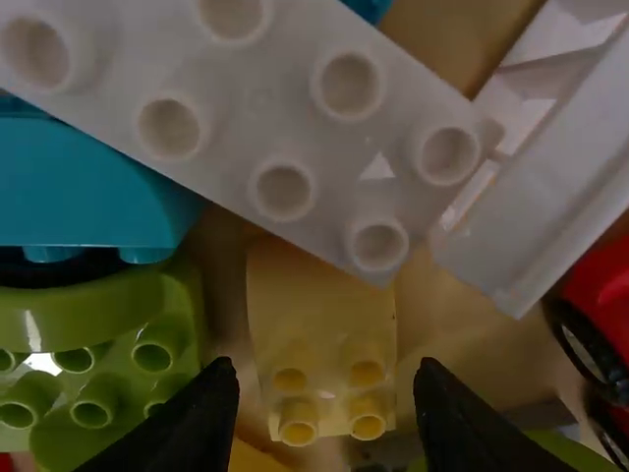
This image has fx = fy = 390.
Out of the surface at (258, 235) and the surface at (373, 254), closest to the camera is the surface at (373, 254).
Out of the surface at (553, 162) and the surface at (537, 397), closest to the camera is the surface at (553, 162).
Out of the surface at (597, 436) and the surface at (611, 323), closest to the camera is the surface at (611, 323).
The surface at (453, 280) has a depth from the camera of 10.2cm.
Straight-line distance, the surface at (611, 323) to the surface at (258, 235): 8.1cm.
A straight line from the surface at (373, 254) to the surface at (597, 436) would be 12.5cm long.
